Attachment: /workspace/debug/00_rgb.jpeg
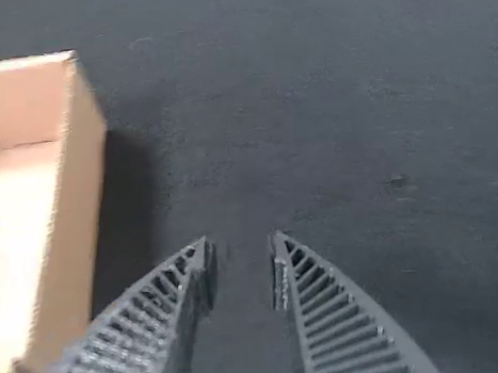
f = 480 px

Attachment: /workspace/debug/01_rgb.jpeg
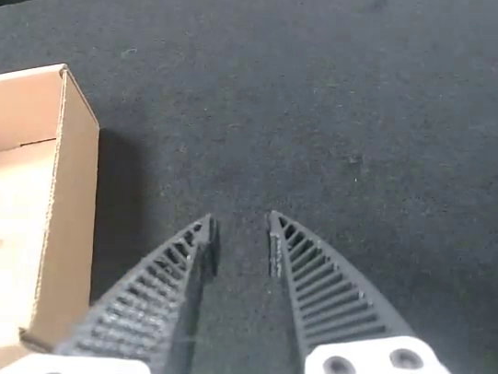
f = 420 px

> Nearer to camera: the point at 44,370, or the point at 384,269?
the point at 44,370
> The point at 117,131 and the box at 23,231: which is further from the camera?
the point at 117,131
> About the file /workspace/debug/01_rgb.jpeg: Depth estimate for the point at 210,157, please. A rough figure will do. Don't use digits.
twenty-six centimetres
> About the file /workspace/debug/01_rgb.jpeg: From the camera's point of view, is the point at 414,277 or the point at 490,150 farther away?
the point at 490,150
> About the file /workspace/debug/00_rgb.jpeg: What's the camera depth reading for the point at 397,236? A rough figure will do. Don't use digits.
twenty-two centimetres
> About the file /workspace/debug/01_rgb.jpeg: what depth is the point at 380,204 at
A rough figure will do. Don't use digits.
twenty-two centimetres
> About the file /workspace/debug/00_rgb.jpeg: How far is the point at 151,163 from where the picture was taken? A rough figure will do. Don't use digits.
twenty-six centimetres
